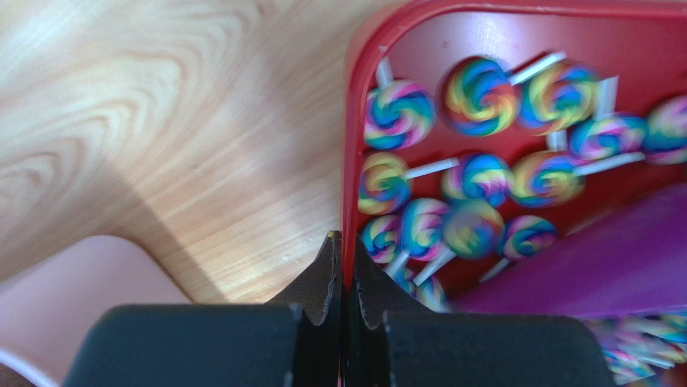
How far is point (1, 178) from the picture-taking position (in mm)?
182

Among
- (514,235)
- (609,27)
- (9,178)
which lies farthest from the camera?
(9,178)

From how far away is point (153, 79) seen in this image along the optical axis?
0.158m

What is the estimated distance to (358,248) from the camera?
0.120 meters

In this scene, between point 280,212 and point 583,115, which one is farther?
point 280,212

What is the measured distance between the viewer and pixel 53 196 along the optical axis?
187 mm

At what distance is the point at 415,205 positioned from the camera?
0.152 meters

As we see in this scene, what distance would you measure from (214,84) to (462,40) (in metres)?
0.108

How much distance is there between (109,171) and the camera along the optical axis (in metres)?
0.179

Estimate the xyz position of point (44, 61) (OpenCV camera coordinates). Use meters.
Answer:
(-0.137, -0.061, 0.156)

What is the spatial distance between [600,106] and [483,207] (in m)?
0.060

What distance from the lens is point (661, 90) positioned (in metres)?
0.137

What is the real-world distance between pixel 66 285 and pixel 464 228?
0.589ft

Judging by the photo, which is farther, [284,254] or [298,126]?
[284,254]

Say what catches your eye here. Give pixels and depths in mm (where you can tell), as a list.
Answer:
- candies (476, 97): 133 mm
- red tray (348, 161)

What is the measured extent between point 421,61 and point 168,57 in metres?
0.111

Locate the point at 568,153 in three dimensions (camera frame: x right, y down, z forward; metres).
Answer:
(0.093, -0.018, 0.145)

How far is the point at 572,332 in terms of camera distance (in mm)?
32
